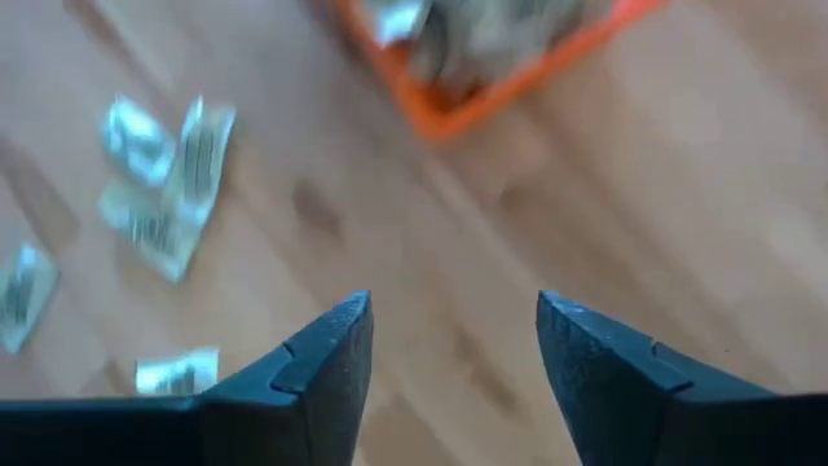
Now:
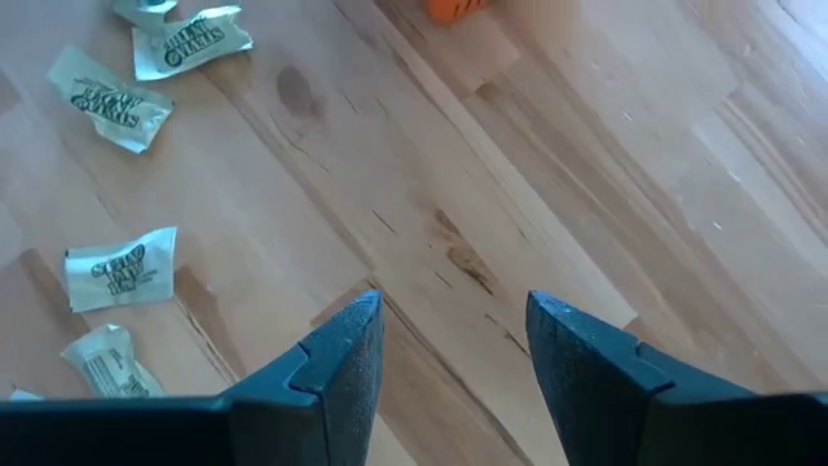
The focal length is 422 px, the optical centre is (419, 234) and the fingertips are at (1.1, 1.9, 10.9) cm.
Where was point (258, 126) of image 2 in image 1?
[278, 244]
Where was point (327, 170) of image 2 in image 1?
[348, 287]
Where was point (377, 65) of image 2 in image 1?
[393, 176]
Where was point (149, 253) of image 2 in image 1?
[198, 377]
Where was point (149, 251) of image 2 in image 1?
[198, 376]
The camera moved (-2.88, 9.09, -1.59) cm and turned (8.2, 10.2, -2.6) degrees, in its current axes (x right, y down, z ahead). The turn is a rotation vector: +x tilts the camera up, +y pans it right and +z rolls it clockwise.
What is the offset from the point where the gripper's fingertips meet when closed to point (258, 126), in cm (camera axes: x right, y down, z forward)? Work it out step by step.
In image 1: (278, 244)
Lens distortion: small
With the camera's turn undone = (278, 244) rotated by (-8.2, -10.2, 2.6) degrees = (184, 300)
Disparity in y = 300 - 126 = 174 px
Pixels from centre = 300 - 234 = 66 px
Depth = (focal length * move down - pixels from centre * move ahead) / disparity = (422 * 9.09 - 66 * (-1.59)) / 174 = (3835.98 - (-104.94)) / 174 = 3940.92 / 174 = 22.6 cm
Right of the camera = (x - centre x) * depth / focal length = (258 - 419) * 22.6 / 422 = -8.6 cm
Down from the camera = (y - centre y) * depth / focal length = (126 - 234) * 22.6 / 422 = -5.8 cm
Offset = (right, down, depth) - fingertips = (-8.6, -5.8, 22.6) - (1.1, 1.9, 10.9) = (-9.7, -7.7, 11.7) cm
If I closed now, would that point be between the fingertips? no
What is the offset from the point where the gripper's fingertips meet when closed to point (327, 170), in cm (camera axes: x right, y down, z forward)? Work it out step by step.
In image 1: (348, 287)
Lens distortion: small
With the camera's turn undone = (348, 287) rotated by (-8.2, -10.2, 2.6) degrees = (260, 349)
Disparity in y = 349 - 170 = 179 px
Pixels from centre = 349 - 234 = 115 px
Depth = (focal length * move down - pixels from centre * move ahead) / disparity = (422 * 9.09 - 115 * (-1.59)) / 179 = (3835.98 - (-182.85)) / 179 = 4018.83 / 179 = 22.5 cm
Right of the camera = (x - centre x) * depth / focal length = (327 - 419) * 22.5 / 422 = -4.9 cm
Down from the camera = (y - centre y) * depth / focal length = (170 - 234) * 22.5 / 422 = -3.4 cm
Offset = (right, down, depth) - fingertips = (-4.9, -3.4, 22.5) - (1.1, 1.9, 10.9) = (-6.0, -5.3, 11.6) cm
If I closed now, would that point be between the fingertips? no
